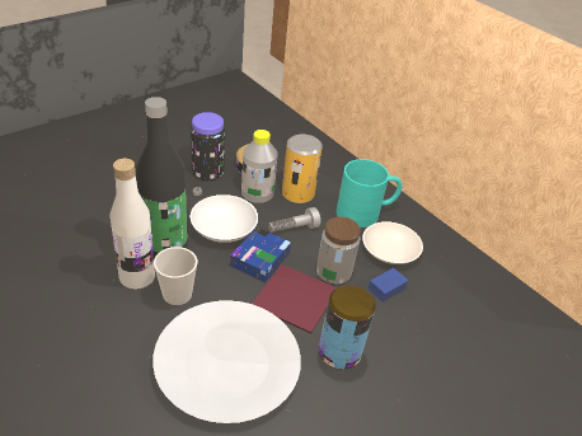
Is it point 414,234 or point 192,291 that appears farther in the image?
point 414,234

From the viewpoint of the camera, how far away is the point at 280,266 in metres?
1.040

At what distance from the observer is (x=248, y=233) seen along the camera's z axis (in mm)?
1057

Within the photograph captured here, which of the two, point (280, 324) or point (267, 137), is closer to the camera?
point (280, 324)

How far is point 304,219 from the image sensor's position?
1106 mm

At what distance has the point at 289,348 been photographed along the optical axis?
895mm

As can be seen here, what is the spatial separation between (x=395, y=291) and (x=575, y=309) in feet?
1.441

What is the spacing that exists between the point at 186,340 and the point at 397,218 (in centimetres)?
49.5

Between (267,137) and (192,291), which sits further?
(267,137)

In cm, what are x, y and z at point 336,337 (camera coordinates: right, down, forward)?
(6.4, 17.0, 84.8)

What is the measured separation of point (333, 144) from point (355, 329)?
0.610 meters

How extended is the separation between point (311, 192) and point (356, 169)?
0.314 ft

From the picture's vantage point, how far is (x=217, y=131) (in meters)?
1.138

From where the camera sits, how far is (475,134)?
1261 millimetres

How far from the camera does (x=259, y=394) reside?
0.837 meters

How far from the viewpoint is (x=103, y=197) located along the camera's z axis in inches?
44.84

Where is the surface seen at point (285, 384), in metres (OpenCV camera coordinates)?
(-0.008, 0.238, 0.847)

